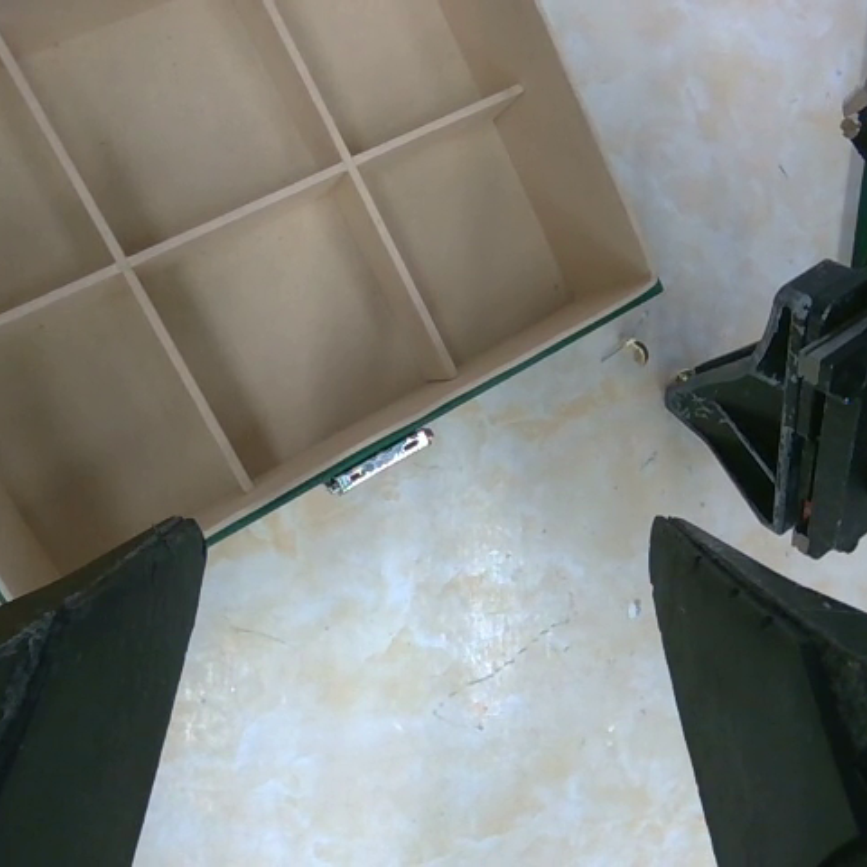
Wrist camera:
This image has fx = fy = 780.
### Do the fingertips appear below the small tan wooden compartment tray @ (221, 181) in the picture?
yes

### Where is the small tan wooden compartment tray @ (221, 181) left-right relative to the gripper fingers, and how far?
7.2 centimeters left

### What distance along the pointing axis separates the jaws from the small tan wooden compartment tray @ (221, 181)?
16.5 centimeters

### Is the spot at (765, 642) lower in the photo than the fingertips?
yes

